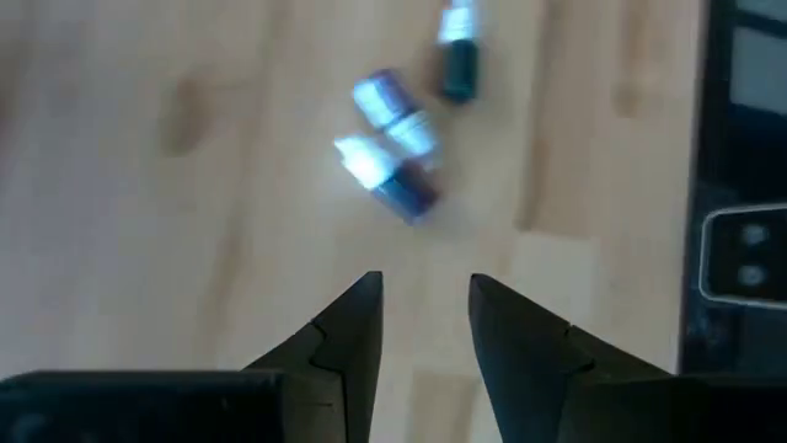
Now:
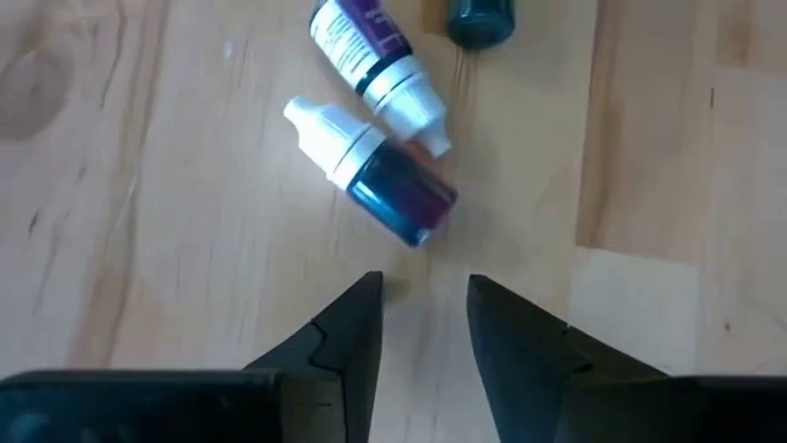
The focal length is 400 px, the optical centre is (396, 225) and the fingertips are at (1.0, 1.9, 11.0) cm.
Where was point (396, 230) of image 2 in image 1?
[400, 217]
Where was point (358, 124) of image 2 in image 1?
[383, 152]
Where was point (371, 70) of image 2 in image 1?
[393, 121]
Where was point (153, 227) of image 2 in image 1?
[255, 217]
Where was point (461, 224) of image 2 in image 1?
[443, 215]
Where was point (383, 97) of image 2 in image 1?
[399, 136]
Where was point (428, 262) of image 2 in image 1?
[421, 239]
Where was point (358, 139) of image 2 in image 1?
[382, 161]
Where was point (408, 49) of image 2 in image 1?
[416, 108]
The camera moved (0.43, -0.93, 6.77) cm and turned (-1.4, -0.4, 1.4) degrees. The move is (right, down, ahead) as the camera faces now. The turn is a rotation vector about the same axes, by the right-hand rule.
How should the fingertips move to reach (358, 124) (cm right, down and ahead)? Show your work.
Match in image 1: (383, 152)
Lens distortion: small
Without the rotation = (383, 152) rotated by (1.4, 0.4, -1.4) degrees = (384, 142)
Disparity in x = 384 - 358 = 26 px
Pixels from centre = 384 - 396 = -12 px
Depth = (focal length * move right - pixels from centre * move ahead) / disparity = (400 * 0.43 - (-12) * 6.77) / 26 = (172 - (-81.24)) / 26 = 253.24 / 26 = 9.7 cm
Right of the camera = (x - centre x) * depth / focal length = (358 - 396) * 9.7 / 400 = -0.9 cm
Down from the camera = (y - centre y) * depth / focal length = (124 - 225) * 9.7 / 400 = -2.4 cm
Offset = (right, down, depth) - fingertips = (-0.9, -2.4, 9.7) - (1.0, 1.9, 11.0) = (-1.9, -4.3, -1.3) cm
Between the fingers? no
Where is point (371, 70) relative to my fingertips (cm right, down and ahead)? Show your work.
Match in image 1: (393, 121)
Lens distortion: small
Without the rotation = (393, 121) rotated by (1.4, 0.4, -1.4) degrees = (393, 111)
Disparity in y = 111 - 70 = 41 px
Pixels from centre = 111 - 225 = -114 px
Depth = (focal length * move down - pixels from centre * move ahead) / disparity = (400 * (-0.93) - (-114) * 6.77) / 41 = (-372 - (-771.78)) / 41 = 399.78 / 41 = 9.8 cm
Right of the camera = (x - centre x) * depth / focal length = (371 - 396) * 9.8 / 400 = -0.6 cm
Down from the camera = (y - centre y) * depth / focal length = (70 - 225) * 9.8 / 400 = -3.8 cm
Offset = (right, down, depth) - fingertips = (-0.6, -3.8, 9.8) - (1.0, 1.9, 11.0) = (-1.6, -5.7, -1.2) cm
Between the fingers? no
